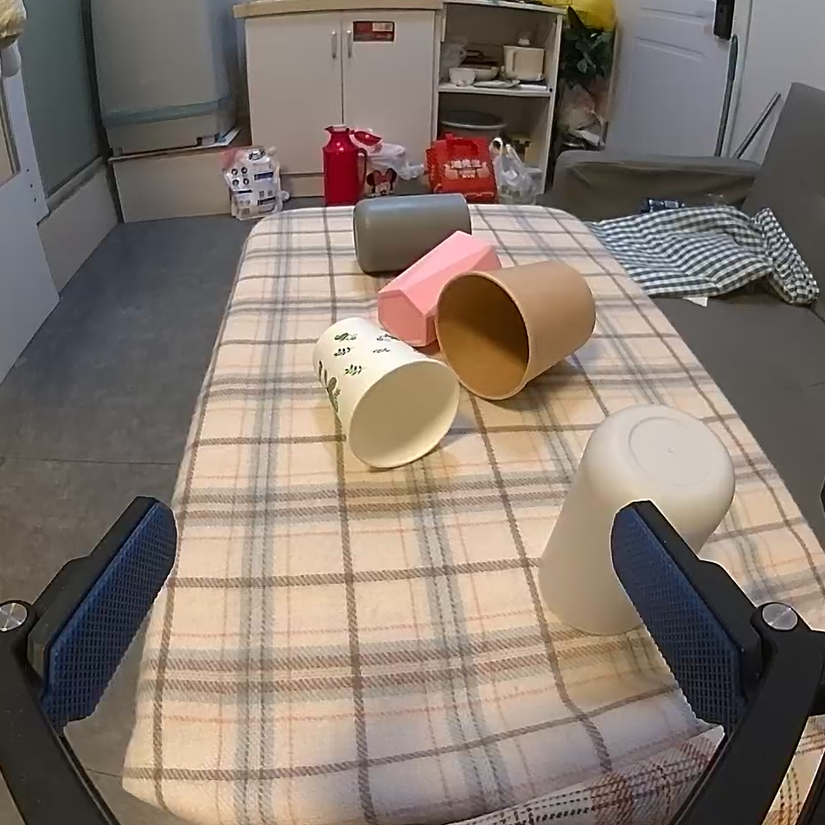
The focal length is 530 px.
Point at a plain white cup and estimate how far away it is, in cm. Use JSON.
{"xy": [649, 453], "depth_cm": 19.0}
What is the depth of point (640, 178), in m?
1.081
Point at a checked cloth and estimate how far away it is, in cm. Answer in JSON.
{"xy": [356, 660], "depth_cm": 21.5}
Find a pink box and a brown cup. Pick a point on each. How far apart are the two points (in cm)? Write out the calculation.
Pink box: pixel (409, 301), depth ≈ 37.5 cm
Brown cup: pixel (505, 324), depth ≈ 40.5 cm
Offset across the image ≈ 7.6 cm
Depth offset = 40.5 − 37.5 = 3.0 cm
Total distance = √(offset across the image² + depth offset²) = √(7.6² + 3.0²) = 8.2 cm
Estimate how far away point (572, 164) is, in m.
1.081
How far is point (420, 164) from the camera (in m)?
1.824
